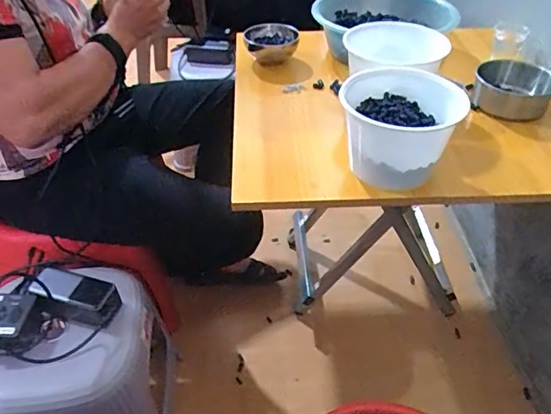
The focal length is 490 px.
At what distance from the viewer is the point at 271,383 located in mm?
1024

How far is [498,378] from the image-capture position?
40.22 inches

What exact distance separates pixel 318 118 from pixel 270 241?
53.3 cm

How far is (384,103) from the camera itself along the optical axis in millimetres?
730

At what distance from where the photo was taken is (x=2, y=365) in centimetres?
73.1

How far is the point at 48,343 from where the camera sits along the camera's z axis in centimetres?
77.5

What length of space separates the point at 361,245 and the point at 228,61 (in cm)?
83.3

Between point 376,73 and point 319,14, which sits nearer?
point 376,73

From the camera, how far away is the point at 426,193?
67.8cm

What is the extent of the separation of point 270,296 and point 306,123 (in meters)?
0.475

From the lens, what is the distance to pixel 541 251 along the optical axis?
1.025 meters

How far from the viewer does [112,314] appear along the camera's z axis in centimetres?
77.9

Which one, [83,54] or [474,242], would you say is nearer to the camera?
[83,54]

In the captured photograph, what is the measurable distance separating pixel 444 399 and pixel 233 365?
448 millimetres

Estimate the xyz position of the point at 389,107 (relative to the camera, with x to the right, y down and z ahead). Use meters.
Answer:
(0.169, -0.147, 0.727)

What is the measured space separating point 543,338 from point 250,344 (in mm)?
621

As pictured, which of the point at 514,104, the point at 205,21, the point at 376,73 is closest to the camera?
the point at 376,73

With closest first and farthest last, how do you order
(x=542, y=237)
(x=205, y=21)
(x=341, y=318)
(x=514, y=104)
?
(x=514, y=104)
(x=542, y=237)
(x=341, y=318)
(x=205, y=21)

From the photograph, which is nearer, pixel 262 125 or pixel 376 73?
pixel 376 73

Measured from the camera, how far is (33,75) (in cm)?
70.6

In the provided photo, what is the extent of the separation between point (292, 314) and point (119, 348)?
49.4cm

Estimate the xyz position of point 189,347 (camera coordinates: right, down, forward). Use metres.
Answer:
(-0.189, 0.308, 1.073)

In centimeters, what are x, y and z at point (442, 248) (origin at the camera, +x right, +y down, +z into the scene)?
(47.7, 11.9, 139.7)
